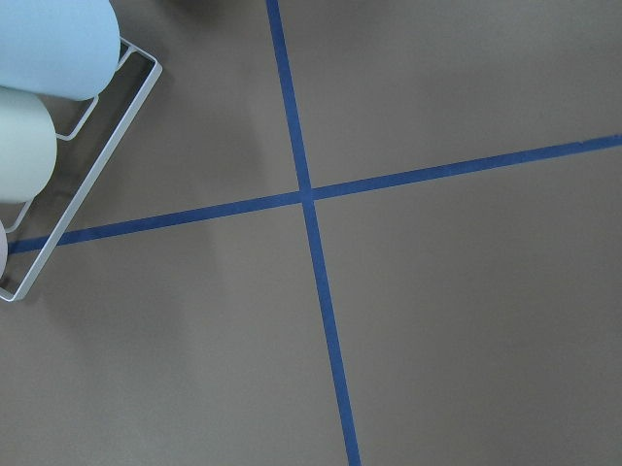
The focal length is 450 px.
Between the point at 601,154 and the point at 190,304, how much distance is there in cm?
36.5

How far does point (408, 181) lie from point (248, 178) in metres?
0.133

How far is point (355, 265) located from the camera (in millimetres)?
374

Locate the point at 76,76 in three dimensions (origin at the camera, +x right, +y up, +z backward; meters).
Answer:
(-0.142, 0.096, -0.272)

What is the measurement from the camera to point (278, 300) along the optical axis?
1.223 feet

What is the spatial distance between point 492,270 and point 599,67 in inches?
7.67

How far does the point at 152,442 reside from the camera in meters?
0.369

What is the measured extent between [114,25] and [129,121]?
0.345 ft

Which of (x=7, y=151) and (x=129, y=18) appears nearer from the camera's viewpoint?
(x=7, y=151)

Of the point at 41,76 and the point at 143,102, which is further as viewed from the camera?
the point at 143,102

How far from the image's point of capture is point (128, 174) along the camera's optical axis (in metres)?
0.372

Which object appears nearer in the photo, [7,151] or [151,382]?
[7,151]

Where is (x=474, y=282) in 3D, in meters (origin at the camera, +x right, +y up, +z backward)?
(0.136, -0.039, -0.376)

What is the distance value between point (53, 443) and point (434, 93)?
1.399 ft

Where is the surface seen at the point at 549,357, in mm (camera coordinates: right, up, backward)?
(198, -102, -376)

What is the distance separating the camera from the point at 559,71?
1.245 ft

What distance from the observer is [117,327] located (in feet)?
1.215

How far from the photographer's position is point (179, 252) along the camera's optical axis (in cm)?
37.2

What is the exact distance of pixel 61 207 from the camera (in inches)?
14.56

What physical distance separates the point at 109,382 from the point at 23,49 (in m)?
0.255

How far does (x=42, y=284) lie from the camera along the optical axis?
369 millimetres
